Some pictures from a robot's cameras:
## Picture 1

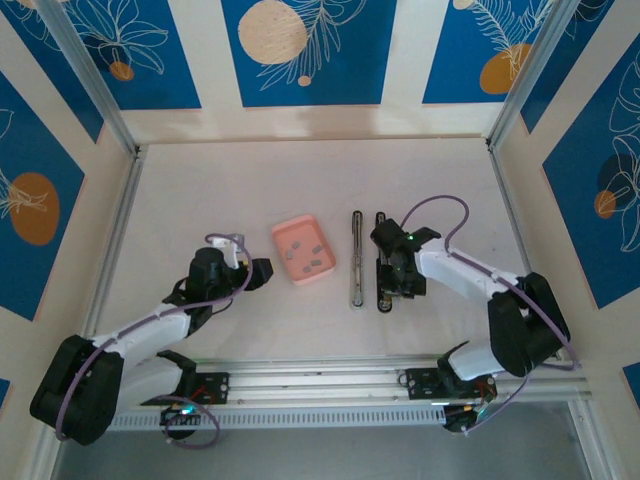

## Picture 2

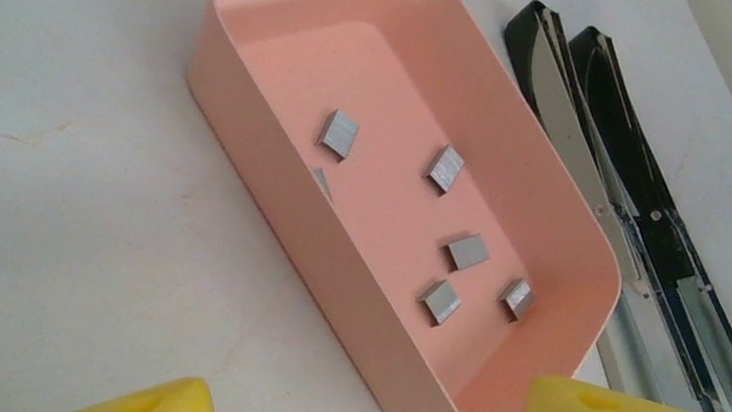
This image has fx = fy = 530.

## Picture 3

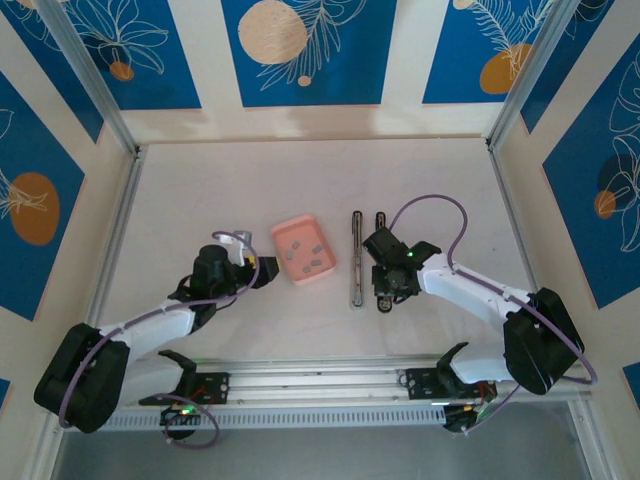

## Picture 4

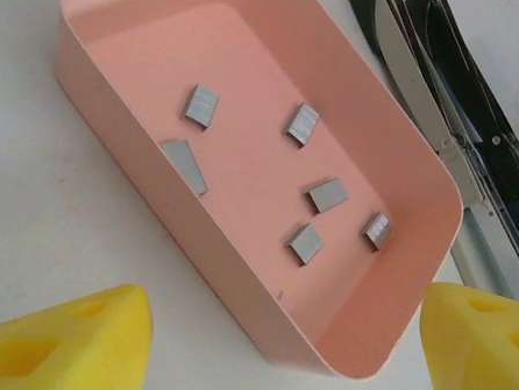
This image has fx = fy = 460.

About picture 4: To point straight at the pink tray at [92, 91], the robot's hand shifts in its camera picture up.
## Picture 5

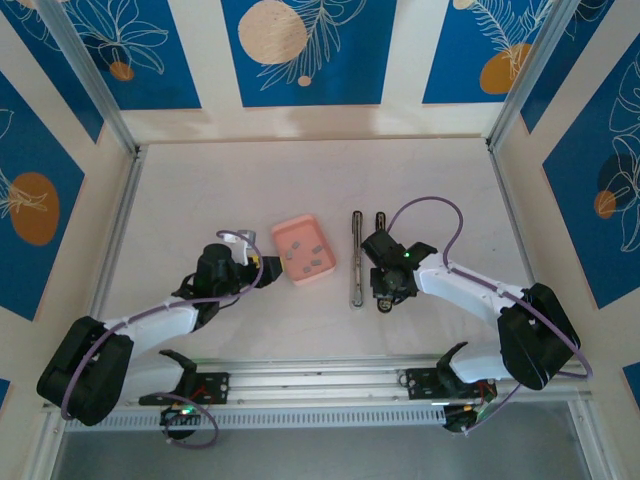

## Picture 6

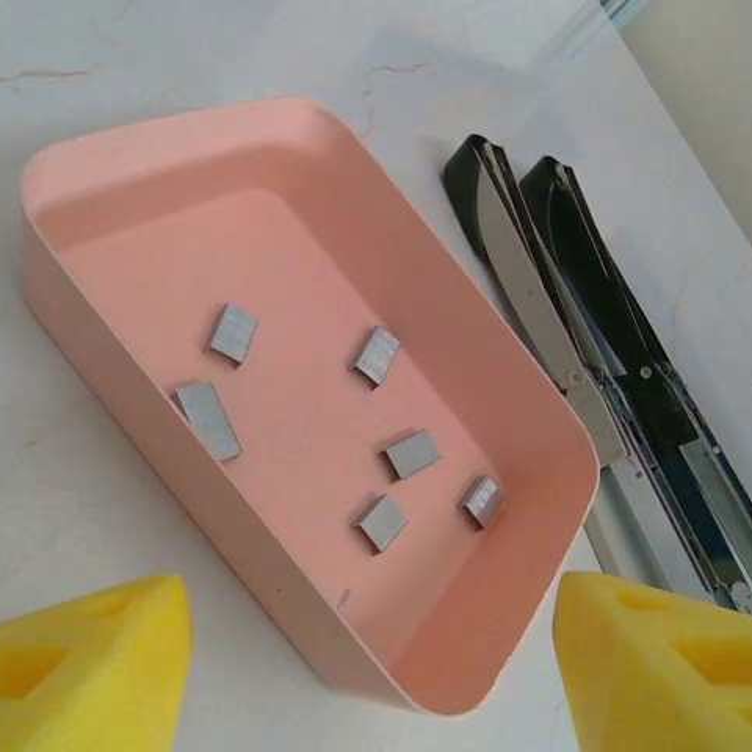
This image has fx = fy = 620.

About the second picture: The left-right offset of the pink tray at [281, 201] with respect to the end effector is three centimetres left.
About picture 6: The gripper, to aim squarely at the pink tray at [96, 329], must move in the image up.
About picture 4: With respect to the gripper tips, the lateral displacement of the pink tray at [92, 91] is seven centimetres left.
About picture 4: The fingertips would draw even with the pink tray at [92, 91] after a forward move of nine centimetres.
